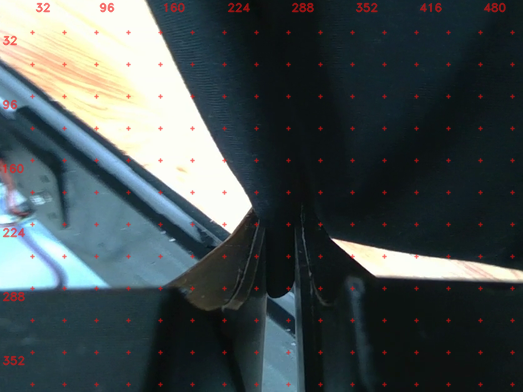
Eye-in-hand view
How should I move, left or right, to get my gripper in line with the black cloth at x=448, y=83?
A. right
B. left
A
